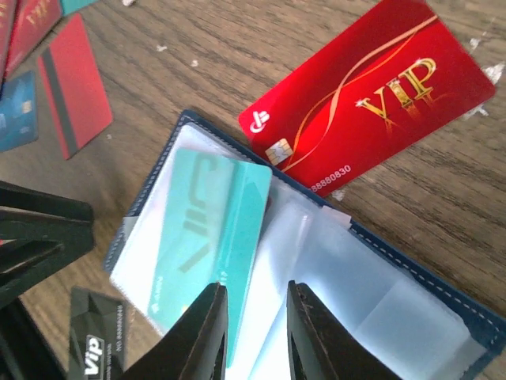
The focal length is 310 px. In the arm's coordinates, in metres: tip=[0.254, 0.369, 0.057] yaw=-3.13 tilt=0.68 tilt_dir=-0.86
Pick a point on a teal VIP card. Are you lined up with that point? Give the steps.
Teal VIP card: at (217, 199)
Spot straight below the gripper: (289, 282)
Offset right in the image ≈ -0.030 m
Offset up in the image ≈ 0.032 m
Image right, in the arm's axes = (cos(yaw), sin(yaw)) = (cos(-3.13), sin(-3.13)) = (-1.000, -0.012)
Image up, in the arm's axes = (-sin(yaw), cos(yaw)) = (0.012, -1.000)
Move = offset right · image right + offset up · image up = -0.030 · (-1.000, -0.012) + 0.032 · (0.012, -1.000) = (0.030, -0.032) m
New position = tip + move = (0.254, 0.369) + (0.030, -0.032) = (0.284, 0.337) m
Length of the move = √(0.030² + (-0.032)²) = 0.044 m
Lined up (within 0.02 m)? 0.044 ≥ 0.02, so no
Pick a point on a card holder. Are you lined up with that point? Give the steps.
Card holder: at (485, 324)
Spot straight below the gripper: (289, 282)
Offset right in the image ≈ 0.064 m
Offset up in the image ≈ -0.009 m
Image right, in the arm's axes = (cos(yaw), sin(yaw)) = (cos(-3.13), sin(-3.13)) = (-1.000, -0.012)
Image up, in the arm's axes = (-sin(yaw), cos(yaw)) = (0.012, -1.000)
Move = offset right · image right + offset up · image up = 0.064 · (-1.000, -0.012) + (-0.009) · (0.012, -1.000) = (-0.064, 0.008) m
New position = tip + move = (0.254, 0.369) + (-0.064, 0.008) = (0.190, 0.377) m
Length of the move = √((-0.064)² + 0.008²) = 0.064 m
Lined up (within 0.02 m)? 0.064 ≥ 0.02, so no
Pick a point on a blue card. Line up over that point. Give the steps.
Blue card: at (18, 106)
Spot straight below the gripper: (289, 282)
Offset right in the image ≈ -0.226 m
Offset up in the image ≈ 0.108 m
Image right, in the arm's axes = (cos(yaw), sin(yaw)) = (cos(-3.13), sin(-3.13)) = (-1.000, -0.012)
Image up, in the arm's axes = (-sin(yaw), cos(yaw)) = (0.012, -1.000)
Move = offset right · image right + offset up · image up = -0.226 · (-1.000, -0.012) + 0.108 · (0.012, -1.000) = (0.227, -0.105) m
New position = tip + move = (0.254, 0.369) + (0.227, -0.105) = (0.481, 0.264) m
Length of the move = √(0.227² + (-0.105)²) = 0.250 m
Lined up before the move (within 0.02 m)? 0.250 ≥ 0.02, so no
